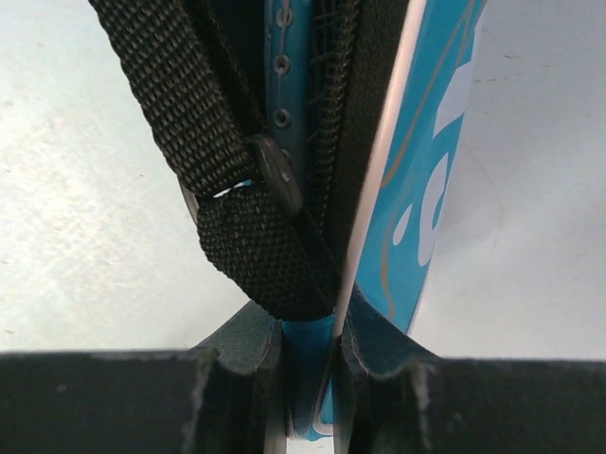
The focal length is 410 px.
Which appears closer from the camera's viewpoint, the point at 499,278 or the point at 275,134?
the point at 275,134

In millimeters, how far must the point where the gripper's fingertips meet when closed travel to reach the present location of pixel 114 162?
184

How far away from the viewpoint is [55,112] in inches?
10.22

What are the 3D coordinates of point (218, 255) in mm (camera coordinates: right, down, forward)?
(-15, 5, 72)

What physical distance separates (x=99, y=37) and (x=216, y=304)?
18.9 cm

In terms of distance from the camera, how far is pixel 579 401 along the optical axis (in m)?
0.031

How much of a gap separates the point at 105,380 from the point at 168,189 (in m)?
0.258

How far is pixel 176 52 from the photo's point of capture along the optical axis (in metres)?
0.062

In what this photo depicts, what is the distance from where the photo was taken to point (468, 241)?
0.304 m

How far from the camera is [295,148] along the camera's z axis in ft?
0.229

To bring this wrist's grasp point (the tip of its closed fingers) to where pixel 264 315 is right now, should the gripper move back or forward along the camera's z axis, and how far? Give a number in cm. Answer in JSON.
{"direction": "back", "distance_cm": 5.3}

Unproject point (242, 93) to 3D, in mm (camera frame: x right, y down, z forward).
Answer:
(-9, -21, 65)

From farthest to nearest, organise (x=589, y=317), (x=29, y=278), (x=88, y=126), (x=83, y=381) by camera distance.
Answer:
(x=589, y=317), (x=29, y=278), (x=88, y=126), (x=83, y=381)

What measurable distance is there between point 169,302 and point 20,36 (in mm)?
190

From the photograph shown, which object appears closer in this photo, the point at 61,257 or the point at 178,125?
the point at 178,125

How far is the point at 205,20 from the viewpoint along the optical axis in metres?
0.061

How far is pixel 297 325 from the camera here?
83 mm

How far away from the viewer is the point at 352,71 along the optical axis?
2.58 inches

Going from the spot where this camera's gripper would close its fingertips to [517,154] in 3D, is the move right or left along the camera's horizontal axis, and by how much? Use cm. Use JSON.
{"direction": "right", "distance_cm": 15.3}

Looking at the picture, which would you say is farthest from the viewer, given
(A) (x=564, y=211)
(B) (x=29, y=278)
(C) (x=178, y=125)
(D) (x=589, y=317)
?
(D) (x=589, y=317)

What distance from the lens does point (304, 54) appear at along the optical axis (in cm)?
6.8

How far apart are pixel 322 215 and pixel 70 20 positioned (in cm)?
25.8

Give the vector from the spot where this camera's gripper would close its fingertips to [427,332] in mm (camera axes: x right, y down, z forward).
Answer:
(95, 67, 171)

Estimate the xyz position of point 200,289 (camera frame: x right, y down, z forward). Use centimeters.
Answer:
(-7.4, 4.5, 29.6)

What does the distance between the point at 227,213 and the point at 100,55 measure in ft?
0.788

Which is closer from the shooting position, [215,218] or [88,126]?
[215,218]

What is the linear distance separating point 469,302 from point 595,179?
133mm
